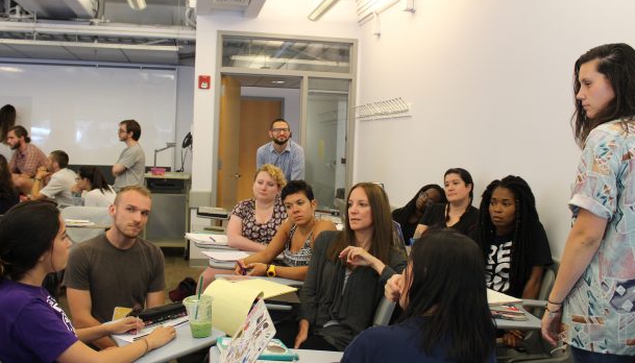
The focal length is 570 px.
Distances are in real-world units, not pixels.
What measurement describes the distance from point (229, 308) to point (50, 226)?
0.71 meters

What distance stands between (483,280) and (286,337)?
152cm

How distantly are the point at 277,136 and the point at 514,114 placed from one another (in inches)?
102

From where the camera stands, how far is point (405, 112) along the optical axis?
538 cm

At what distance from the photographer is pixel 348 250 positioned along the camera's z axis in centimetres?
251

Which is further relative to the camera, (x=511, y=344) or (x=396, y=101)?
(x=396, y=101)

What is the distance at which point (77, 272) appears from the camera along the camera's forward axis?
8.04 ft

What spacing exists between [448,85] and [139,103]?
5.25 metres

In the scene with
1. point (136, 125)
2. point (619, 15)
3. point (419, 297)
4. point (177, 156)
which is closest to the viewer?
point (419, 297)

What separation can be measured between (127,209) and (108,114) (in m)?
6.16

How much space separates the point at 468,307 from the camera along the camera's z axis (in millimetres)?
1382

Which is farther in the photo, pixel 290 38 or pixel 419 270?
pixel 290 38

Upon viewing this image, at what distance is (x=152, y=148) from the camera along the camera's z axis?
8.34m

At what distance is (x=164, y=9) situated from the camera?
25.8ft

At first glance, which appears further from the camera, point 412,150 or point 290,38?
point 290,38

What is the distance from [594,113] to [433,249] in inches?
30.0

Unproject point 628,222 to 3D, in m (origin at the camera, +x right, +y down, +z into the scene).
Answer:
(0.88, 0.12, 1.61)

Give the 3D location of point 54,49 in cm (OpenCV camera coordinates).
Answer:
(-340, -171, 731)

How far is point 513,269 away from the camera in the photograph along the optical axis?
320 centimetres

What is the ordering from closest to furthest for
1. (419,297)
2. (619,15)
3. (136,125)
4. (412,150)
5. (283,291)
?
1. (419,297)
2. (283,291)
3. (619,15)
4. (412,150)
5. (136,125)

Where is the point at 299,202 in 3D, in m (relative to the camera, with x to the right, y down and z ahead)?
(-0.11, 0.13, 3.42)

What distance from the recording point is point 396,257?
2.69 metres

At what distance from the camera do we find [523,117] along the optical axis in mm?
3520
